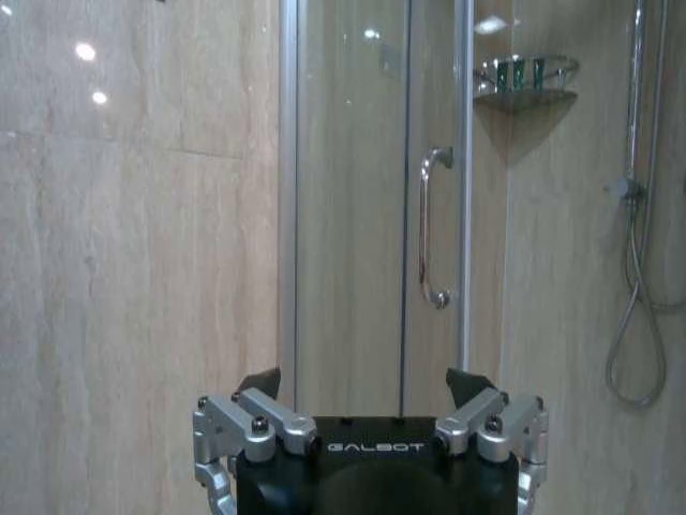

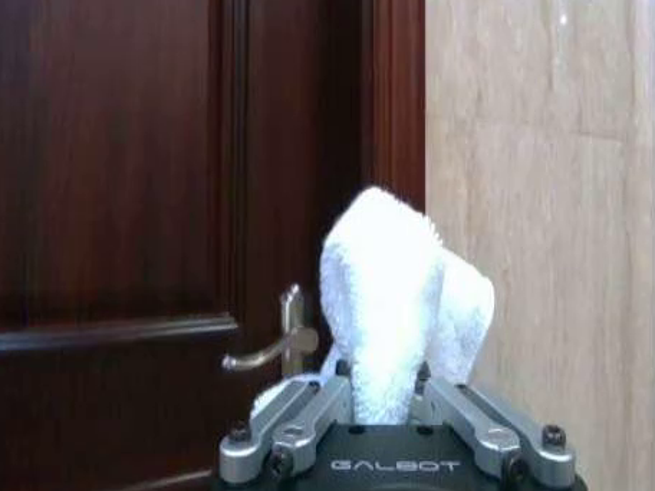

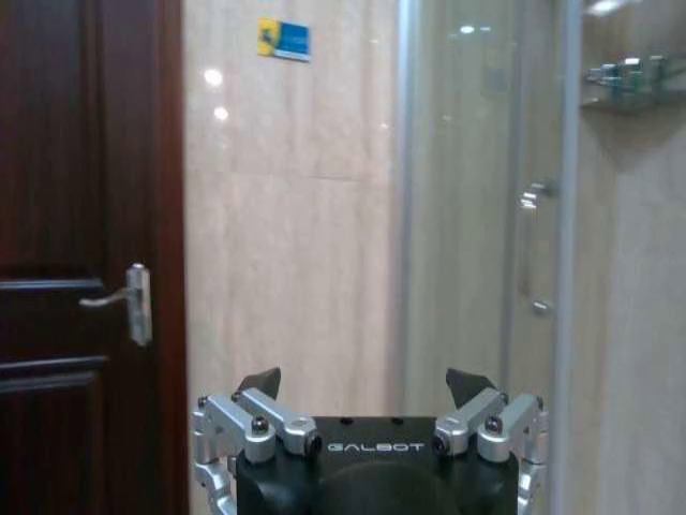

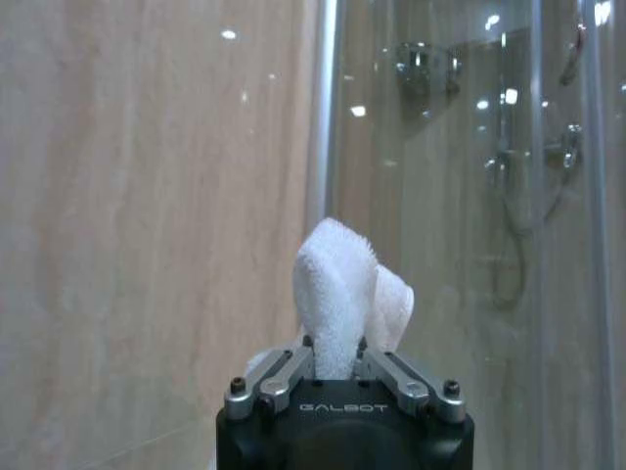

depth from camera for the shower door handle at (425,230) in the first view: 0.452 m
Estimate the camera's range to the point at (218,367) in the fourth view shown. 0.446 m
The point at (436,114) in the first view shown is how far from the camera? 0.470 m
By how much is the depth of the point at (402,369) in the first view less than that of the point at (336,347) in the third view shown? 0.413 m
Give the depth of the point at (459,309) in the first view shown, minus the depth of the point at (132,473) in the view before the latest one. -0.434 m
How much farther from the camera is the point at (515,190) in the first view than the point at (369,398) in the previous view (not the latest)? 0.294 m
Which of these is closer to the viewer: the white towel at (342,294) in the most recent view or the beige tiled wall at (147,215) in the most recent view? The white towel
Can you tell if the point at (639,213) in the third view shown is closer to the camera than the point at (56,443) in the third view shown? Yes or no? No
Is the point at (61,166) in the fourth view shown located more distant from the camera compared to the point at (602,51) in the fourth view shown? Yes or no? No
